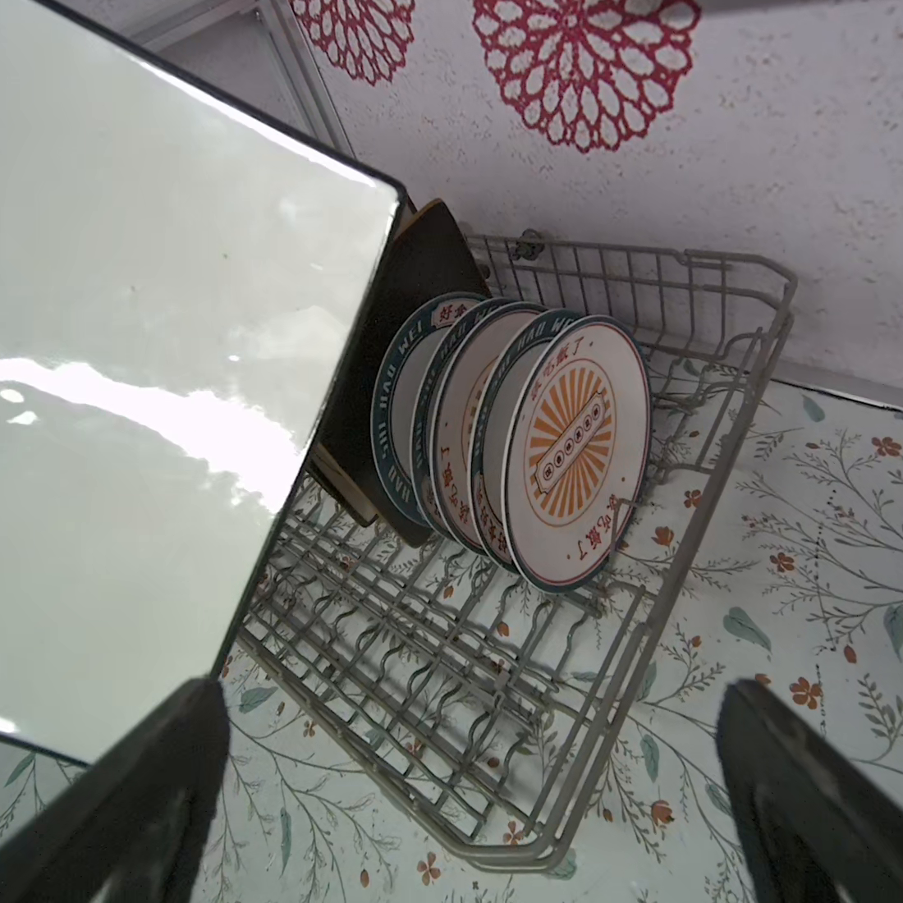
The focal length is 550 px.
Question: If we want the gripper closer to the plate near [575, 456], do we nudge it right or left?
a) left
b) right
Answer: b

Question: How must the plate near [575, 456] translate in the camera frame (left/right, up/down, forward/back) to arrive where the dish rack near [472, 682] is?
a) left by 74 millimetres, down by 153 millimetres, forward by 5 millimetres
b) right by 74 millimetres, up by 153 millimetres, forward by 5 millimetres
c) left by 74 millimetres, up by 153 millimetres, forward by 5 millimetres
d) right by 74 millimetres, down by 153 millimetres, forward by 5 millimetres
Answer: a

